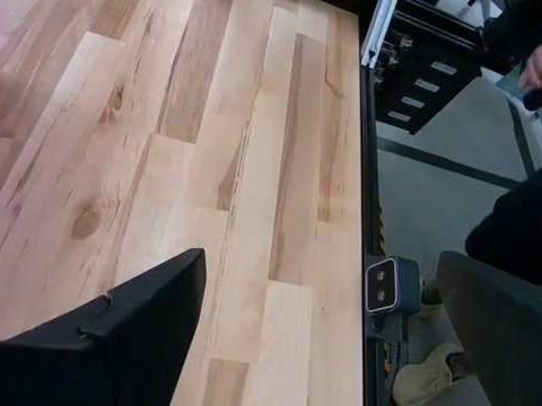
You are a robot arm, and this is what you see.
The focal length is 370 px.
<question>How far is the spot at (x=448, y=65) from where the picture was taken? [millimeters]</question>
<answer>The camera is 598 mm from the spot at (x=448, y=65).</answer>
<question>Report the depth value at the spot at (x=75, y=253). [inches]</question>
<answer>11.7 in, roughly.</answer>
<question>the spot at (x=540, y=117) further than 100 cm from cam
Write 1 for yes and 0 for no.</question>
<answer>1</answer>
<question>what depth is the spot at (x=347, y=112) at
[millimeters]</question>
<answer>Roughly 460 mm.</answer>
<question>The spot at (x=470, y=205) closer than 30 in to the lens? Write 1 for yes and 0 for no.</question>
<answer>0</answer>
